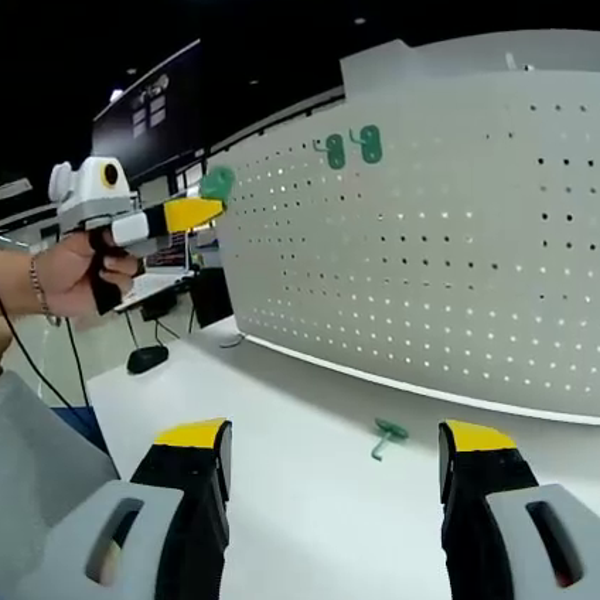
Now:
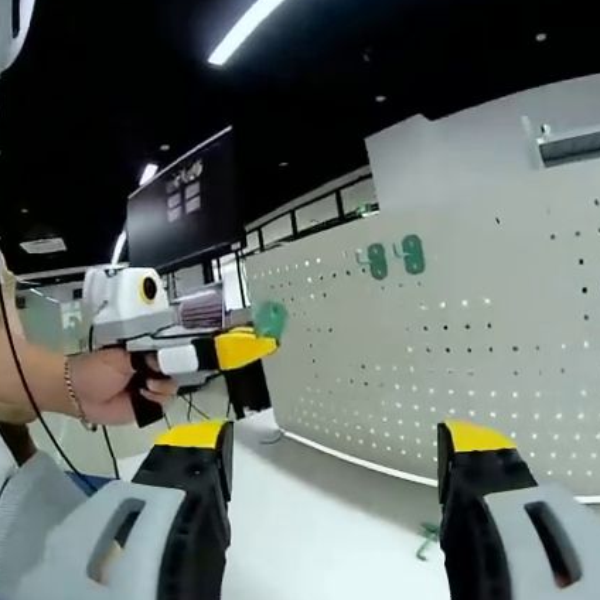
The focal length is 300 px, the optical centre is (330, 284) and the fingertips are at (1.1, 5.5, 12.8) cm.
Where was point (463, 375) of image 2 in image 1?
[423, 289]
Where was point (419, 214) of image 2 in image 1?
[381, 107]
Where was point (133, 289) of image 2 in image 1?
[95, 174]
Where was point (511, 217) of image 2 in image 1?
[471, 115]
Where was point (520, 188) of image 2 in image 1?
[484, 88]
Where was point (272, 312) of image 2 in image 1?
[220, 177]
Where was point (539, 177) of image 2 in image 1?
[506, 78]
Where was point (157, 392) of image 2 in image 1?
[114, 271]
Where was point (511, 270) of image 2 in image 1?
[469, 171]
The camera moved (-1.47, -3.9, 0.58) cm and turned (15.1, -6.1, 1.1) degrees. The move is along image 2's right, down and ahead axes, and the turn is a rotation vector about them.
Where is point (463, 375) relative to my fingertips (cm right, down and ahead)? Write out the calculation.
Match in image 1: (423, 289)
Lens distortion: too large to triangulate
Depth: about 29.8 cm
Right of the camera: about 14.7 cm
Down from the camera: about 10.1 cm
Offset = (right, down, depth) - fingertips = (14.7, 10.1, 29.8) - (1.1, 5.5, 12.8) = (13.6, 4.6, 17.0) cm
Between the fingers? no
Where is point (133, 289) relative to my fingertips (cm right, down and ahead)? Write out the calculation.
Match in image 1: (95, 174)
Lens distortion: too large to triangulate
Depth: about 22.9 cm
Right of the camera: about -17.8 cm
Down from the camera: about 0.5 cm
Offset = (right, down, depth) - fingertips = (-17.8, 0.5, 22.9) - (1.1, 5.5, 12.8) = (-18.9, -5.0, 10.1) cm
Between the fingers? no
